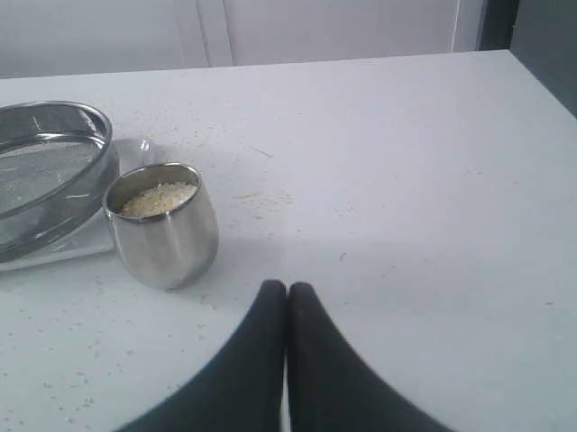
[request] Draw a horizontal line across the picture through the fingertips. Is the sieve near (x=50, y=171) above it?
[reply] yes
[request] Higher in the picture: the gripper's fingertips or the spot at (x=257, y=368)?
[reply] the gripper's fingertips
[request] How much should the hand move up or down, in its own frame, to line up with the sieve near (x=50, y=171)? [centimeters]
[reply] 7.1 centimeters down
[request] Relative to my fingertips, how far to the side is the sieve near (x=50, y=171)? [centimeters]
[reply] 25.1 centimeters to the left
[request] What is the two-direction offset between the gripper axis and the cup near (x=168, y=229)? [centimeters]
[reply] 7.7 centimeters to the left / 5.2 centimeters down
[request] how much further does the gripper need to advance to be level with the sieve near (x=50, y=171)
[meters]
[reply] 0.366 meters
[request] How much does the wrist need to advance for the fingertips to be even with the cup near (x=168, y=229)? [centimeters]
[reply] 17.0 centimeters
